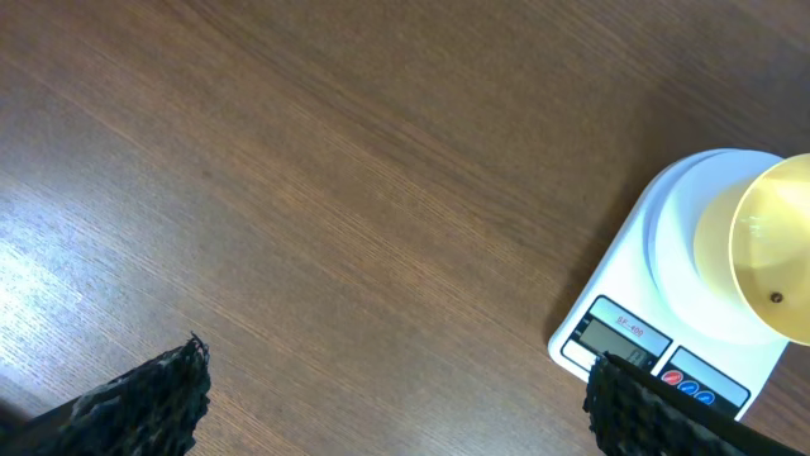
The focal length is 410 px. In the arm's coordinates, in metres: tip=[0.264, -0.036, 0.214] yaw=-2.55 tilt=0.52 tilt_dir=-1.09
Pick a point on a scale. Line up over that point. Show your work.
Scale: at (648, 316)
Spot straight below the gripper: (385, 289)
Gap right in the image ≈ 0.199 m
Gap up in the image ≈ -0.017 m
Image right, in the arm's axes = (cos(yaw), sin(yaw)) = (cos(-2.55), sin(-2.55)) = (-0.830, -0.558)
Image up, in the arm's axes = (-sin(yaw), cos(yaw)) = (0.558, -0.830)
Move = gap right × image right + gap up × image up = 0.199 × (-0.830, -0.558) + (-0.017) × (0.558, -0.830) = (-0.175, -0.097) m
Goal = tip + move = (0.264, -0.036) + (-0.175, -0.097) = (0.089, -0.133) m
Length of the move = √((-0.175)² + (-0.097)²) = 0.200 m
Already lined up (within 0.02 m)? 0.200 ≥ 0.02, so no
